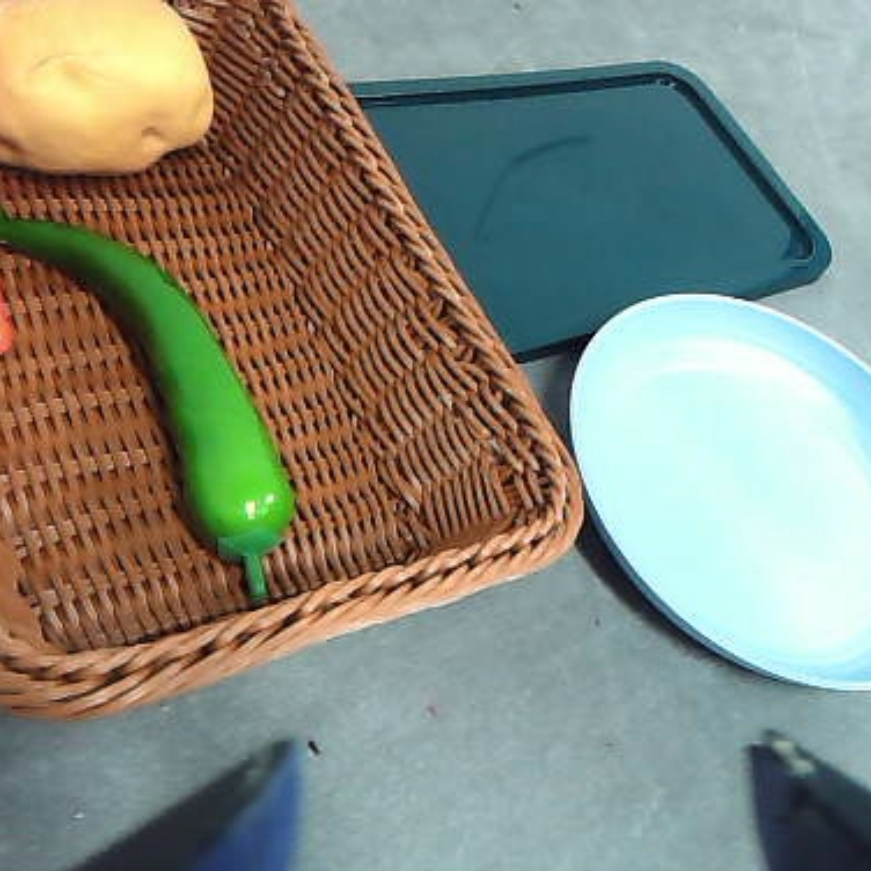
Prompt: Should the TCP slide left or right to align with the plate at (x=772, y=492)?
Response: right

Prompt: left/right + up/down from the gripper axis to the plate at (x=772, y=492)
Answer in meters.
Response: 0.109 m to the right, 0.066 m down

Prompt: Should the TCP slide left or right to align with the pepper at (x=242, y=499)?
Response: left

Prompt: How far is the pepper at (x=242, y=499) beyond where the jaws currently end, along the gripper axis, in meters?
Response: approx. 0.188 m

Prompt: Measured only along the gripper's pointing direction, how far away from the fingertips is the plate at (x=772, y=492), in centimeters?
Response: approx. 33.7 cm

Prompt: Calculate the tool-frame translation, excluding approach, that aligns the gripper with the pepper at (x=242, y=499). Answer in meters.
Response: 0.086 m to the left, 0.023 m down

